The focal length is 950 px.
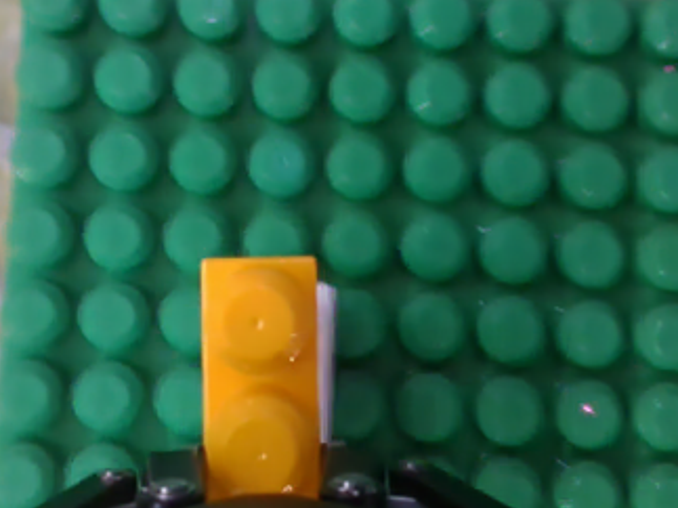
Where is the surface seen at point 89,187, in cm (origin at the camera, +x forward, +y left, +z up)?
(37.4, 10.0, 2.6)

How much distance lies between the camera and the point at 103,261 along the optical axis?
1.208 feet

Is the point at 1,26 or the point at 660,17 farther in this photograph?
the point at 1,26

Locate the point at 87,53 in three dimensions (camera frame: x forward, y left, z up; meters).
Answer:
(0.374, 0.102, 0.081)

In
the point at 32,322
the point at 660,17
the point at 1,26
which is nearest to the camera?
the point at 32,322

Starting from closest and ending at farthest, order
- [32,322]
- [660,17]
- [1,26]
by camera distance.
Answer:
[32,322] < [660,17] < [1,26]

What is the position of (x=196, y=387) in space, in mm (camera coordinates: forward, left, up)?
(369, 56, -52)

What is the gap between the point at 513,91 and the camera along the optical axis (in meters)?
0.38

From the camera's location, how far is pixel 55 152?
365mm

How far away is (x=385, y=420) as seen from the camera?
1.255 ft

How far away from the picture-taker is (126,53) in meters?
0.37

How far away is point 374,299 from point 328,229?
33 mm

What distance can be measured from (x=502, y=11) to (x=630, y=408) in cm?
16.8

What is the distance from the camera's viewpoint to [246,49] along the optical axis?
0.38m

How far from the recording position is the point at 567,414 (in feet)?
1.27

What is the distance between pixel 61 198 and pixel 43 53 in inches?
2.29

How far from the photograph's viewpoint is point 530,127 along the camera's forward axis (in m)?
0.39

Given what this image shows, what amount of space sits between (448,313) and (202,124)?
0.12 metres

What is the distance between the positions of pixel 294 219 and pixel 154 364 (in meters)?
0.08

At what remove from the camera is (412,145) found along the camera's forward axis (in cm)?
38.5

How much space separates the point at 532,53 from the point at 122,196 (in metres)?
0.18

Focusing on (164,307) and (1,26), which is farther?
(1,26)

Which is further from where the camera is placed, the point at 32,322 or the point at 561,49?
the point at 561,49
